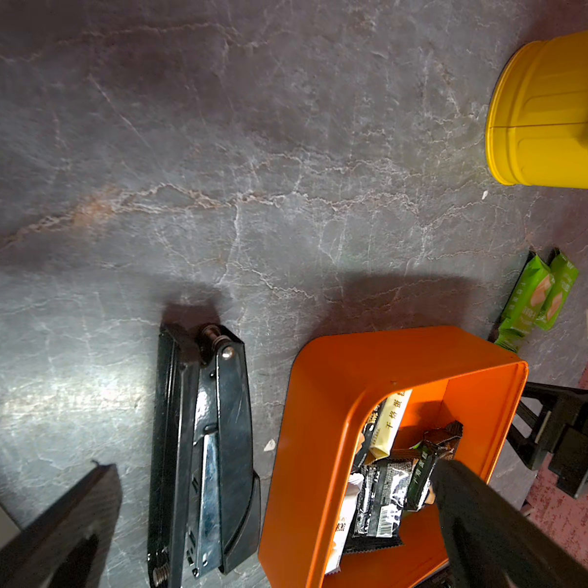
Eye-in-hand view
- the long black metal stapler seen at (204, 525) horizontal side vs hand: left
- end effector lateral offset to the green packet seen at (563, 270): right by 30.1cm
- Up/down to aim the fingers at the long black metal stapler (camera frame): down
- the long black metal stapler offset from fingertips along pointing direction: 4.4cm
- the green packet seen at (563, 270) depth along approach from fingertips: 25.6cm
